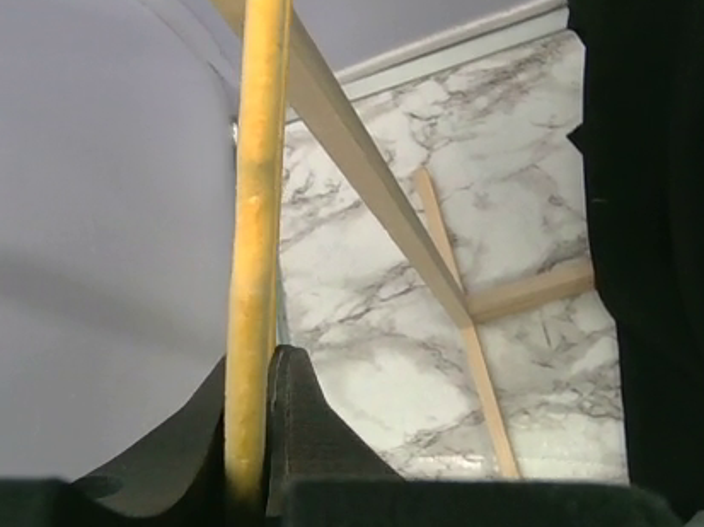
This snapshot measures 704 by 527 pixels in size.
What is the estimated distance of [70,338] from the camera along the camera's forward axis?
0.342m

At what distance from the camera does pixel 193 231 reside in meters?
0.524

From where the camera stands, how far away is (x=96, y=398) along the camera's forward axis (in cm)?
35.1

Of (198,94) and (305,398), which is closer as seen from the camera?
(305,398)

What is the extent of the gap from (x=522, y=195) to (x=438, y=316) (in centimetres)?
12.5

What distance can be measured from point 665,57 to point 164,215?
0.331 m

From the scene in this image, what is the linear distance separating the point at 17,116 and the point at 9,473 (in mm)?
187

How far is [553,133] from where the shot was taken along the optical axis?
59.2 cm

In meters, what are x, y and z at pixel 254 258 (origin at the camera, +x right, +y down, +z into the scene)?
(-0.013, -0.001, 0.089)

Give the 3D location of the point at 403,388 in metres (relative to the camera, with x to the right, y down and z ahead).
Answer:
(0.042, 0.104, 0.562)

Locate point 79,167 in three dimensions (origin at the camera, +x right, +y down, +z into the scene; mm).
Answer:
(-163, -57, 389)

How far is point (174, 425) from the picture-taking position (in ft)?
0.310

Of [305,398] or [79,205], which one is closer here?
[305,398]

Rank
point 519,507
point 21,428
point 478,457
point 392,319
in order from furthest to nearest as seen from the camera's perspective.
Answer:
point 392,319, point 478,457, point 21,428, point 519,507

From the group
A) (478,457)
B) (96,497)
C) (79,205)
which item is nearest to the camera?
(96,497)

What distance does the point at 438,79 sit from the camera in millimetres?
641

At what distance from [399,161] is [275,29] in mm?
543

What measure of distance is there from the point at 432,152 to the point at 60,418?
0.411 metres

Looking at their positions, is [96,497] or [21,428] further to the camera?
[21,428]

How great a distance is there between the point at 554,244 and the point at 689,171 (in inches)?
7.32

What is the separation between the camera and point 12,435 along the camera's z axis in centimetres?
28.7

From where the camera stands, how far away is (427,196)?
590mm

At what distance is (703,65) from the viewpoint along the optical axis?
34.0cm
